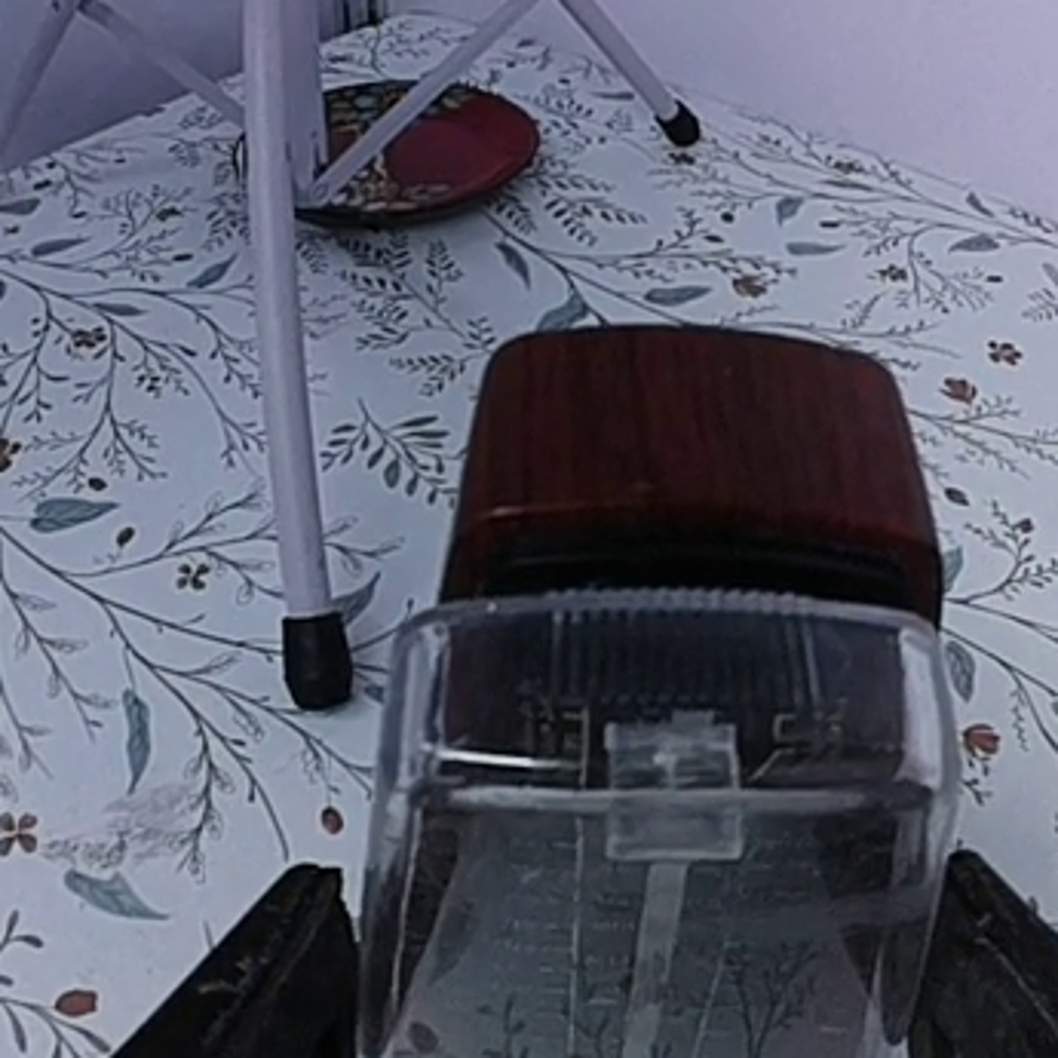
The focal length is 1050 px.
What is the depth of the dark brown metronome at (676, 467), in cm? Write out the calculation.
Actual size ≈ 3.7 cm
Edges: (468, 457), (924, 480)
Size in the image = √((924 - 468)² + (480 - 457)²) = 457 px
Distance = focal length × actual size / size in the image = 1050 × 3.7 / 457 = 8.5 cm
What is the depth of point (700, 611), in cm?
6.9
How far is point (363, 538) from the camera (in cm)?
33.3
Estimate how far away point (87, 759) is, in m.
0.257
